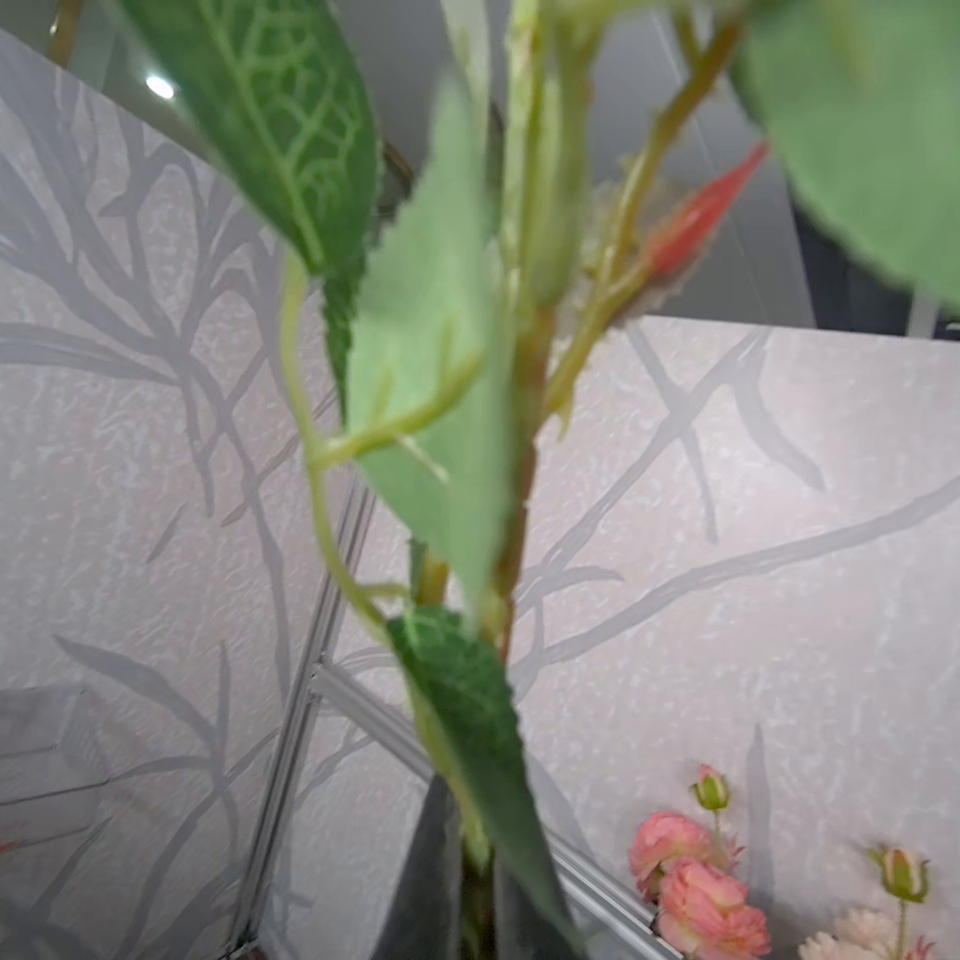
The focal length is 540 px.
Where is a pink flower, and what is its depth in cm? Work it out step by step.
Position in the image: (707, 922)
Edge pixels: (660, 909), (756, 909)
Apparent size = 756 − 660 = 96 px
Real size ≈ 6.8 cm
Depth = focal length × real size / apparent size = 540 × 6.8 / 96 = 38.2 cm
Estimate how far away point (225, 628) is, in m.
0.71
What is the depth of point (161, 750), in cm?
68.7
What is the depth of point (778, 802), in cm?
48.6
